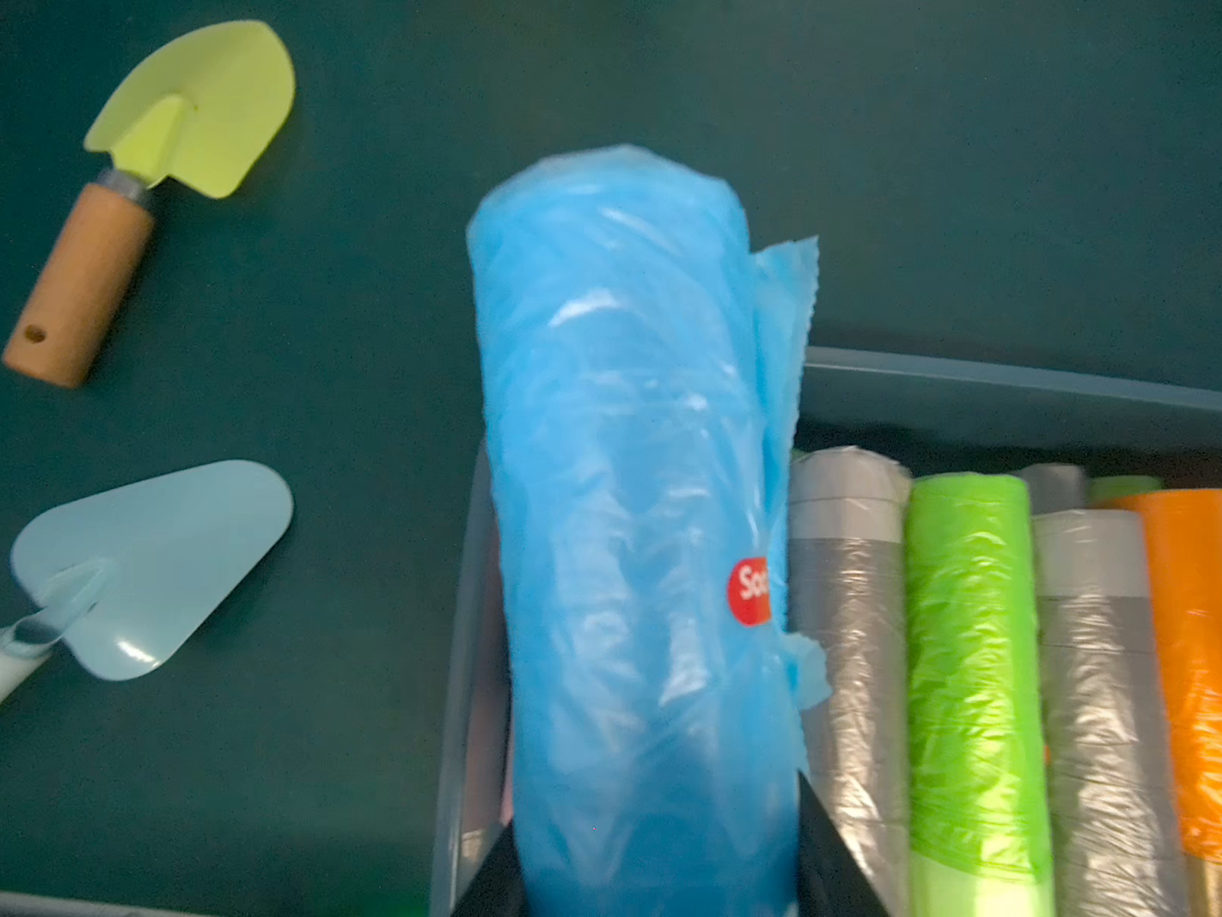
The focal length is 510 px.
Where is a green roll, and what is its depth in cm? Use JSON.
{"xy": [977, 769], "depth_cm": 16.1}
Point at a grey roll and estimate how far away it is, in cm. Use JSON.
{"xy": [1110, 772], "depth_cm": 16.6}
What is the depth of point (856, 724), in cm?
16.2
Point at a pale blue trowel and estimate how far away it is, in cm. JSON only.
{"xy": [132, 558], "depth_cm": 20.1}
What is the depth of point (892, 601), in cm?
17.4
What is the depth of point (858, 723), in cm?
16.2
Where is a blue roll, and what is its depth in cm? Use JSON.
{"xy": [641, 332], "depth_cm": 6.5}
